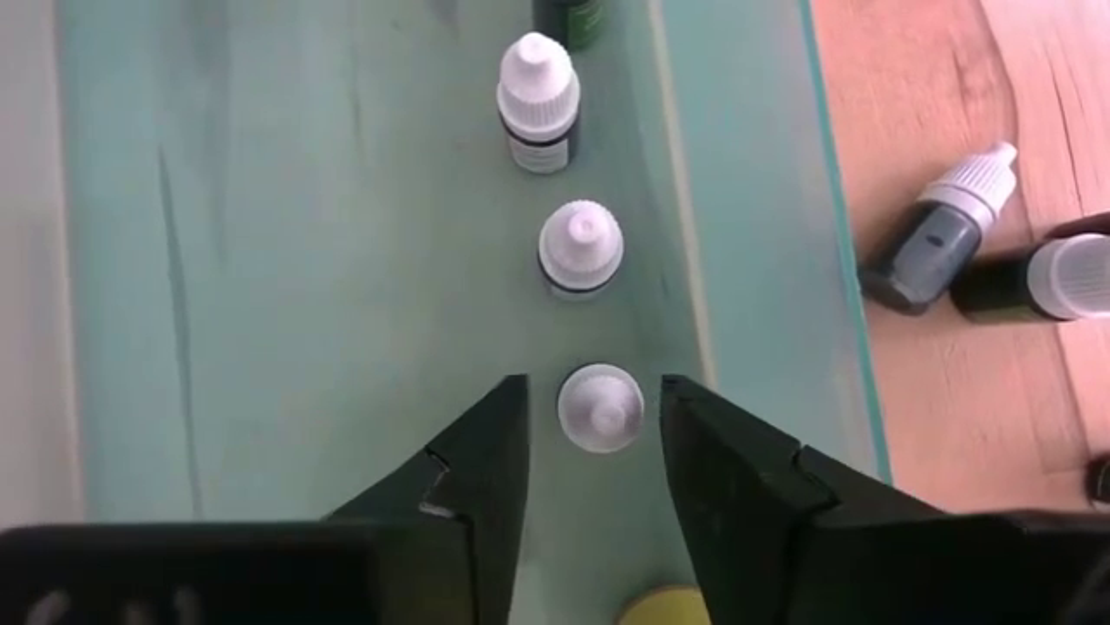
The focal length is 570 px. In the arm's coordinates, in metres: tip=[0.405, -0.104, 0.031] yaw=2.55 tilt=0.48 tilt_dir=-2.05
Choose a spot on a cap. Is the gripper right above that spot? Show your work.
Cap: at (599, 393)
Where the gripper would land: (605, 404)
Offset right in the image ≈ -0.001 m
Offset up in the image ≈ 0.002 m
Image right, in the arm's axes = (cos(yaw), sin(yaw)) = (cos(2.55), sin(2.55)) = (-0.830, 0.558)
Image up, in the arm's axes = (-sin(yaw), cos(yaw)) = (-0.558, -0.830)
Move = offset right × image right + offset up × image up = -0.001 × (-0.830, 0.558) + 0.002 × (-0.558, -0.830) = (0.000, -0.002) m
Goal = tip + move = (0.405, -0.104) + (0.000, -0.002) = (0.405, -0.106) m
Distance to move = √(0.000² + (-0.002)²) = 0.002 m
Lined up (within 0.02 m)? 0.002 < 0.02, so yes
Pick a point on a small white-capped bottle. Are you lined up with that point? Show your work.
Small white-capped bottle: at (580, 233)
Where the gripper would land: (605, 404)
Offset right in the image ≈ -0.005 m
Offset up in the image ≈ 0.032 m
Image right, in the arm's axes = (cos(yaw), sin(yaw)) = (cos(2.55), sin(2.55)) = (-0.830, 0.558)
Image up, in the arm's axes = (-sin(yaw), cos(yaw)) = (-0.558, -0.830)
Move = offset right × image right + offset up × image up = -0.005 × (-0.830, 0.558) + 0.032 × (-0.558, -0.830) = (-0.014, -0.029) m
Goal = tip + move = (0.405, -0.104) + (-0.014, -0.029) = (0.391, -0.133) m
Distance to move = √((-0.014)² + (-0.029)²) = 0.032 m
Lined up (within 0.02 m)? 0.032 ≥ 0.02, so no
